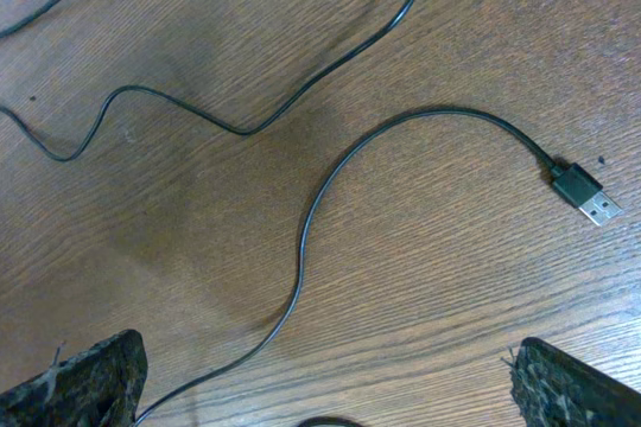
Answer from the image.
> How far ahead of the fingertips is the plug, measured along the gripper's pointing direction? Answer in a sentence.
The forward distance from the fingertips along the tool axis to the plug is 9.6 cm.
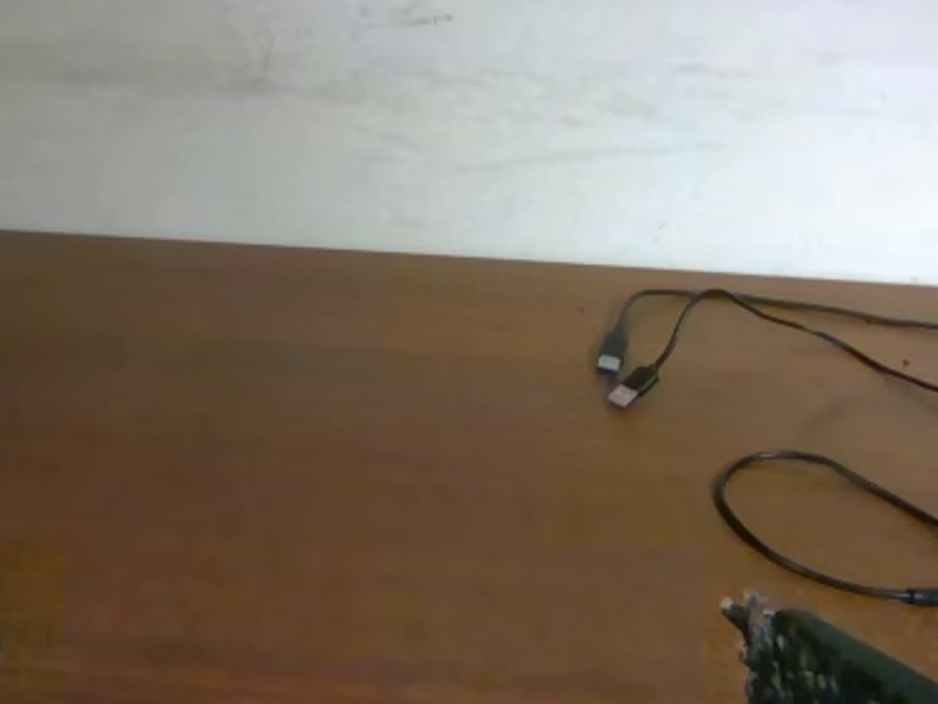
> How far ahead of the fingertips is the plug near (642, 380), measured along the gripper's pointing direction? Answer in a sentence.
The forward distance from the fingertips along the tool axis to the plug near (642, 380) is 33.7 cm.
